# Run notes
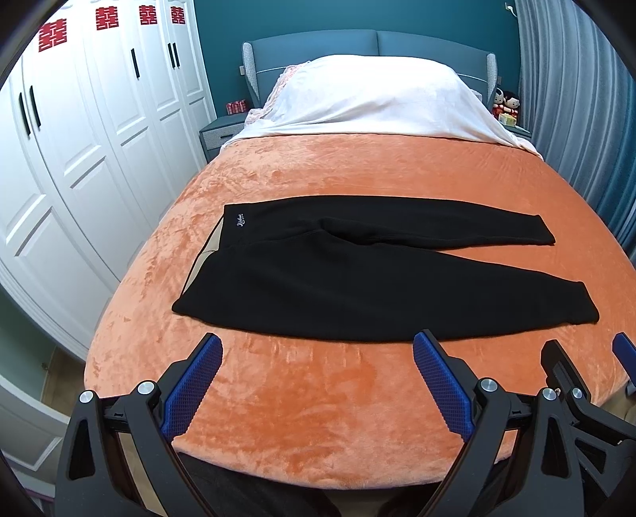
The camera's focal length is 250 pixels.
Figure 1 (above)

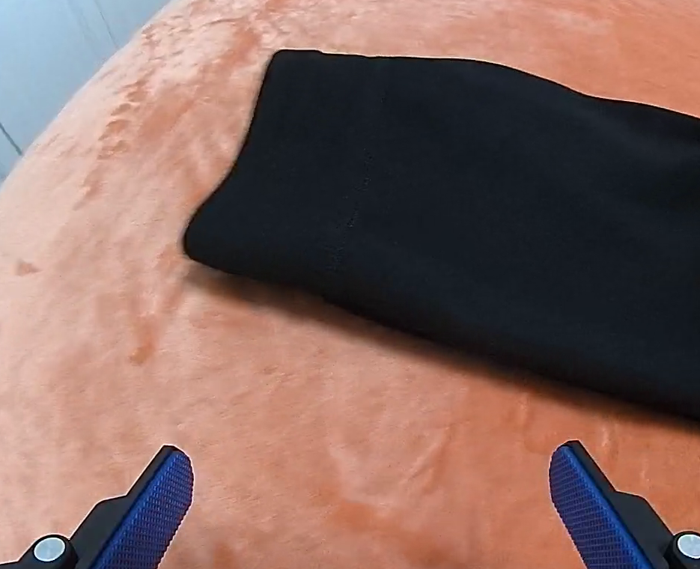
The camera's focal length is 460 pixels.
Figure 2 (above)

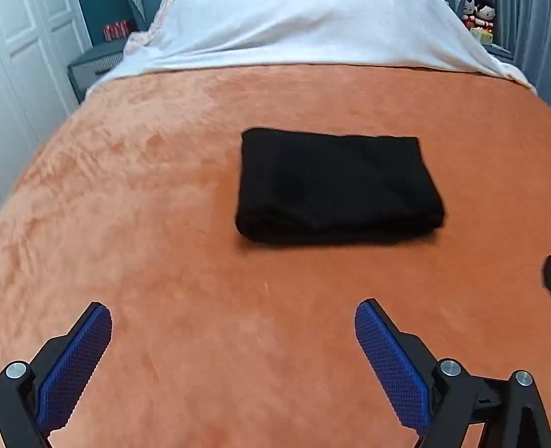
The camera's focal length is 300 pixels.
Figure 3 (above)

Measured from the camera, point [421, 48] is 0.807 metres away.
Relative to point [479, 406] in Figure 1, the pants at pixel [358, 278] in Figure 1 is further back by 0.355 metres.
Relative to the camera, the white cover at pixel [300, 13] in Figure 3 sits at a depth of 0.777 metres.
